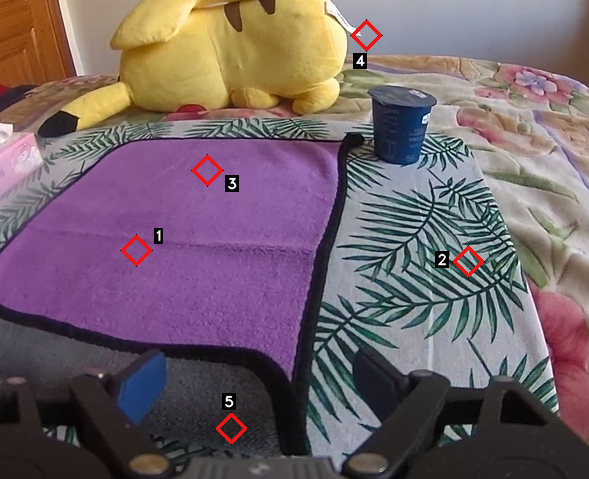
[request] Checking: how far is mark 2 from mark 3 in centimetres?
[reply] about 24.5cm
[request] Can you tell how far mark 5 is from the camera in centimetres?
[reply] about 13.7cm
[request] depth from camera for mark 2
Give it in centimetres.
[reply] about 24.7cm
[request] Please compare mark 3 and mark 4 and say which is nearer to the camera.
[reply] mark 3
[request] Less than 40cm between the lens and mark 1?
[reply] yes
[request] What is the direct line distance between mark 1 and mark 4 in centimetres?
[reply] about 142.3cm
